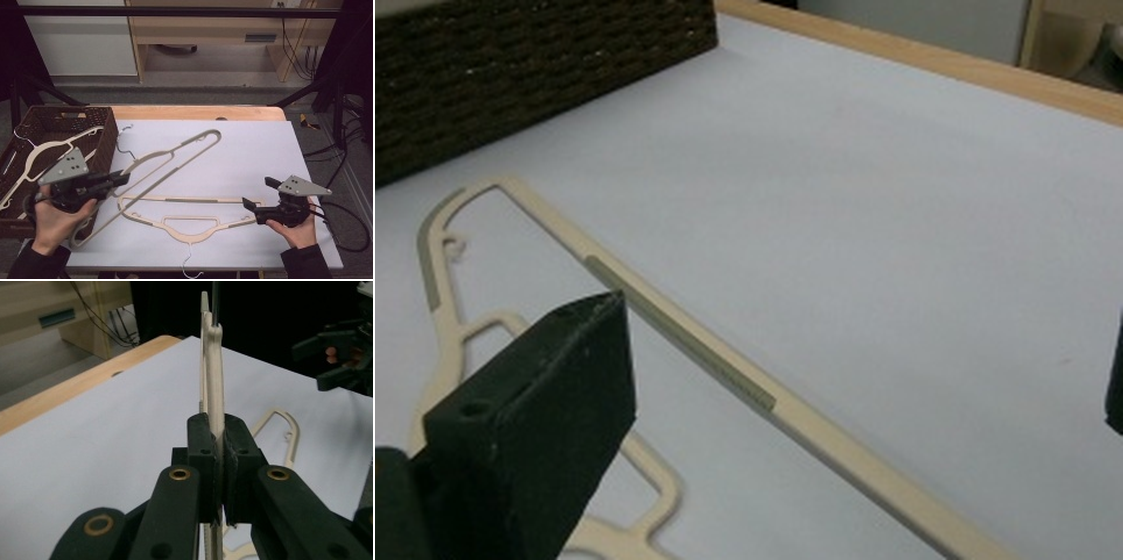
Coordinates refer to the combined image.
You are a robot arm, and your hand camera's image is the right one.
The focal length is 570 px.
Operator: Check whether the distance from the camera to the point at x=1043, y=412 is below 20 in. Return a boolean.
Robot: True
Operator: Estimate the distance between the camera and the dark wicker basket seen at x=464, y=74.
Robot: 16 in.
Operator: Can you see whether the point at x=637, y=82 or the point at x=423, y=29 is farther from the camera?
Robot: The point at x=637, y=82.
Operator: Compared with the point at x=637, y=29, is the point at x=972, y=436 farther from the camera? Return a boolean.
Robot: False
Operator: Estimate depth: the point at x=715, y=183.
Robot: 15 in.
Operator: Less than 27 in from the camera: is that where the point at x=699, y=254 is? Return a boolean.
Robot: True
